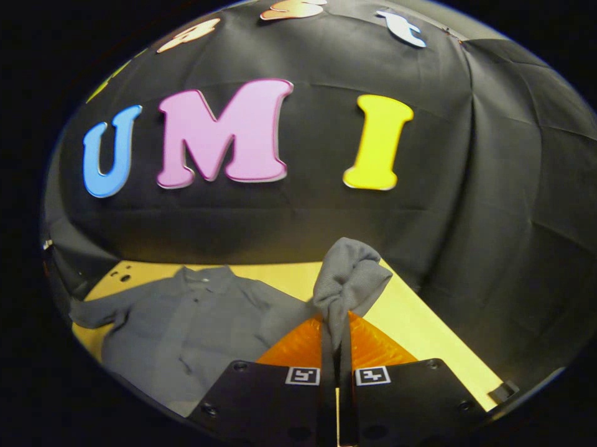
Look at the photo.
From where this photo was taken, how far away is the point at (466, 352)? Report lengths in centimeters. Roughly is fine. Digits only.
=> 20
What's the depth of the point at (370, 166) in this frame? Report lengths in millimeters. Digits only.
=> 521
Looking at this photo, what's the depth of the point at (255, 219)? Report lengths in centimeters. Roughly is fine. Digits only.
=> 58
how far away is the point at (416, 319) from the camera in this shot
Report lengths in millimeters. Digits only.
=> 344
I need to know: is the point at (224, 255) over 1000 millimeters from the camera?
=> no
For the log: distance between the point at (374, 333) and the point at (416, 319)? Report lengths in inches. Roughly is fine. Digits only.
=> 15
